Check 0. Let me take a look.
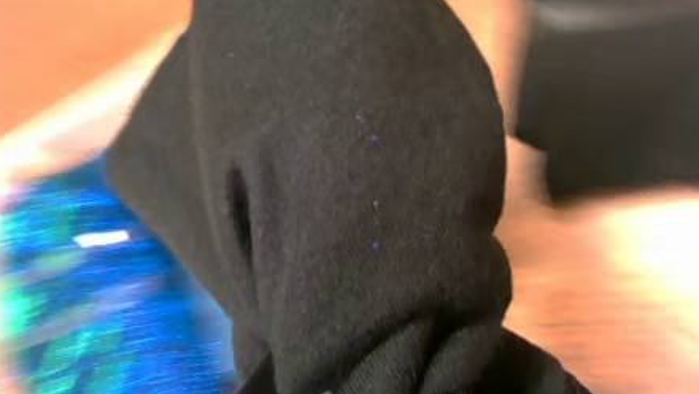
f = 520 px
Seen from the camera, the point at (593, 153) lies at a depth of 0.316 meters.
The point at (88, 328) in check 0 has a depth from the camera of 0.379 meters.
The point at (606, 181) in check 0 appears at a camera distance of 0.316 meters.
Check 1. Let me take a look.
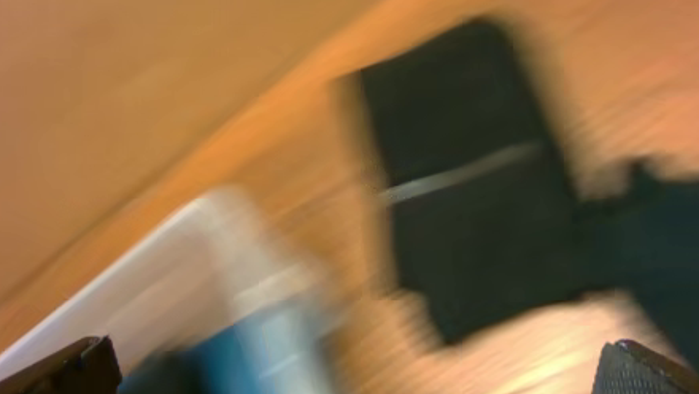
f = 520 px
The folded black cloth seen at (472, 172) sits 0.370 meters from the camera.
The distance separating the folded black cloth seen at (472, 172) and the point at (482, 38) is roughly 0.113 meters.
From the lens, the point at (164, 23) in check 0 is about 0.595 meters away.
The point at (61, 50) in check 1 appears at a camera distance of 0.452 meters.
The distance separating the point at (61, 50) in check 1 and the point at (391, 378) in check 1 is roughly 0.397 meters.
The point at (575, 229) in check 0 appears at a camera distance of 0.325 meters.
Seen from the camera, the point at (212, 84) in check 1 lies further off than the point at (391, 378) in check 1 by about 0.152 meters.
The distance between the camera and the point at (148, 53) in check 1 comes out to 0.490 meters.
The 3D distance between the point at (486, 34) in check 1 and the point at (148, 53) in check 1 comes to 0.314 meters.
